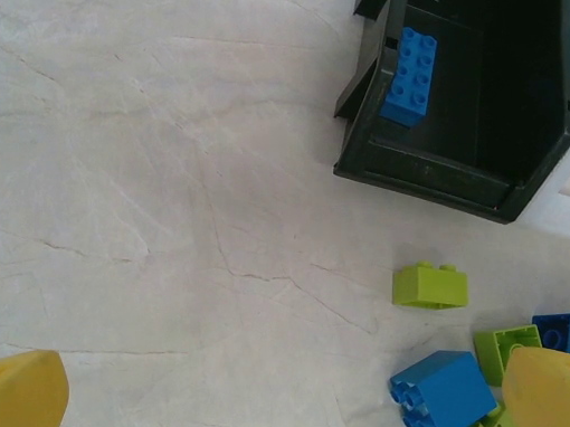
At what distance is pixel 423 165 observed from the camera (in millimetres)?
255

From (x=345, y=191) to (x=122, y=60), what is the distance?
16.5cm

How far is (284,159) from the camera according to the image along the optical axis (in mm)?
282

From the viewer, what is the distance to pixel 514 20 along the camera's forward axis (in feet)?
1.05

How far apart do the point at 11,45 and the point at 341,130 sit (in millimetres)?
212

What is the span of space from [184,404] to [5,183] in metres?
0.15

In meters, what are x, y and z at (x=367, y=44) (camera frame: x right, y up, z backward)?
(0.055, 0.114, -0.293)

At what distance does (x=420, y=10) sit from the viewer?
13.42 inches

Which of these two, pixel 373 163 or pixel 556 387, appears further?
pixel 373 163

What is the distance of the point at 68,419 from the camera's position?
21.5cm

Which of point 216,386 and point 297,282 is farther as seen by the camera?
point 297,282

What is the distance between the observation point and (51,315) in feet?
0.74

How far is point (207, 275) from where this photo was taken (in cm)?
25.1

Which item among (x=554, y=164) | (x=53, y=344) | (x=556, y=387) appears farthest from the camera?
(x=554, y=164)

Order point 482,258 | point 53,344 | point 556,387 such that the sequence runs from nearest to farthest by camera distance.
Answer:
point 556,387
point 53,344
point 482,258

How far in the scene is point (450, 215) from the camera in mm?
300

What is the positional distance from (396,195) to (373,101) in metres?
0.08

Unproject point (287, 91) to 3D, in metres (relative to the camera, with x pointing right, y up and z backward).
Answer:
(0.002, 0.083, -0.296)

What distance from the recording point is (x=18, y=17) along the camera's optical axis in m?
0.27

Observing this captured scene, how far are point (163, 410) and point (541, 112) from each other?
0.904ft

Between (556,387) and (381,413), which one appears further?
(381,413)

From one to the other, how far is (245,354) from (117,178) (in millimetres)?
124

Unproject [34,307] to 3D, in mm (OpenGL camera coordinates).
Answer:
(-130, -49, -225)
